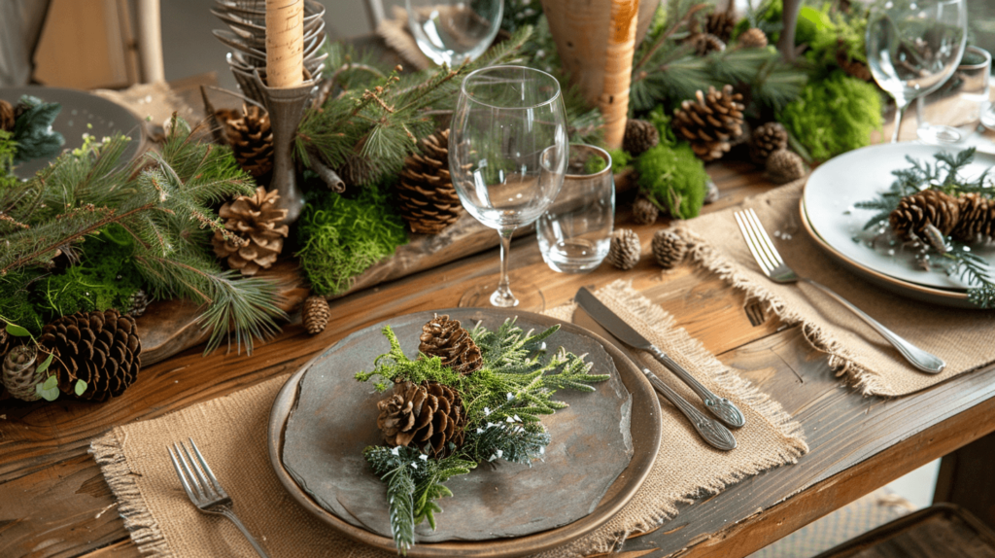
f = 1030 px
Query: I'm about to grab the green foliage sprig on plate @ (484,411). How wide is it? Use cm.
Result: Around 12.7 centimeters.
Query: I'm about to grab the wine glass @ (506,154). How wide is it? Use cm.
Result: Around 9.0 centimeters.
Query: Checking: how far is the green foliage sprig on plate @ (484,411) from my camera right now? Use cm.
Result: Around 70.2 centimeters.
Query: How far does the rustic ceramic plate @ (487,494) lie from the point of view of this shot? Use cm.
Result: Around 67.2 centimeters.
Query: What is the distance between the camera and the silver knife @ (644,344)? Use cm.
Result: Around 83.0 centimeters.
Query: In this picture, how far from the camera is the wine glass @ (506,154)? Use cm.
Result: Around 78.2 centimeters.
